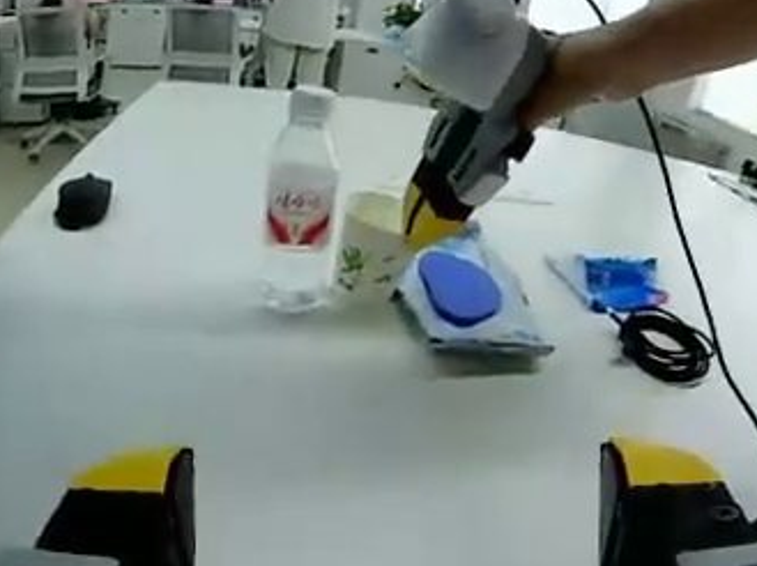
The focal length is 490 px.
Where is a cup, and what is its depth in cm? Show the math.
Position in the image: (373, 254)
Endpoints: (372, 192), (372, 300)
Size in the image = 300 − 192 = 108 px
Physical size ≈ 9.0 cm
Depth = focal length × physical size / size in the image = 490 × 9.0 / 108 = 40.8 cm
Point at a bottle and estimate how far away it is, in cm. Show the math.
Position in the image: (302, 162)
Endpoints: (269, 196), (335, 202)
Size in the image = √((335 − 269)² + (202 − 196)²) = 66 px
Physical size ≈ 4.9 cm
Depth = focal length × physical size / size in the image = 490 × 4.9 / 66 = 36.4 cm
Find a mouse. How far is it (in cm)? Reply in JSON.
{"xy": [83, 205], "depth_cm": 42.9}
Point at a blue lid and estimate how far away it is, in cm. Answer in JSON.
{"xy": [465, 297], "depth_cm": 43.8}
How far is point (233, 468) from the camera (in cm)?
24.5
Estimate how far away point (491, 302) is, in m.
0.44
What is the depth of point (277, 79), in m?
2.82
